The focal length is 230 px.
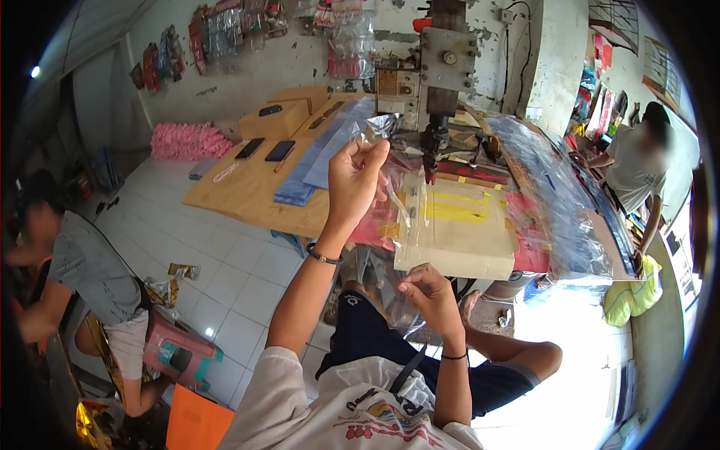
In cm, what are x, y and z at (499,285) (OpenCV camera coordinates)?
(74.9, 33.1, 99.2)

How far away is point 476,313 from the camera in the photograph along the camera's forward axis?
1.179 m

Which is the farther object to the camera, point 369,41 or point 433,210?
point 369,41

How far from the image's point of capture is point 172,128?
2.360m

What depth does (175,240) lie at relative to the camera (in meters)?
1.540

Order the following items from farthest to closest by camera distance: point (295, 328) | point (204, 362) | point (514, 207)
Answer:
point (204, 362) > point (514, 207) > point (295, 328)

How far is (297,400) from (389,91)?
840 millimetres

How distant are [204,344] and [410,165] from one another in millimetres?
1311

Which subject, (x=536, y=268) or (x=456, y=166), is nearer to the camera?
(x=536, y=268)

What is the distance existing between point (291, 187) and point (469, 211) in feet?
1.678

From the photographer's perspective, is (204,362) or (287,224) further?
(204,362)

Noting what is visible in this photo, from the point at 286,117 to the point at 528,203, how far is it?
0.957 meters

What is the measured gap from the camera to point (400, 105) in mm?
720

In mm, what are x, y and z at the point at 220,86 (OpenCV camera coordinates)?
(-1506, -1498, 1919)

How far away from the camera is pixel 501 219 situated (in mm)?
558

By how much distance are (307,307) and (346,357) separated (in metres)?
0.304

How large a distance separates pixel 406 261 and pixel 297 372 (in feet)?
1.089

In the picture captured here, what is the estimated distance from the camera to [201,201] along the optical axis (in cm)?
65.2

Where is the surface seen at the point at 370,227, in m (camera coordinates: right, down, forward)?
(0.036, 0.016, 0.561)

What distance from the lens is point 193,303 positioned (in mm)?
1238

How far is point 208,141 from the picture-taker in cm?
236.5

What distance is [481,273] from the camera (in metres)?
0.480

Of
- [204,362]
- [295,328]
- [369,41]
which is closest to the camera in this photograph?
[295,328]
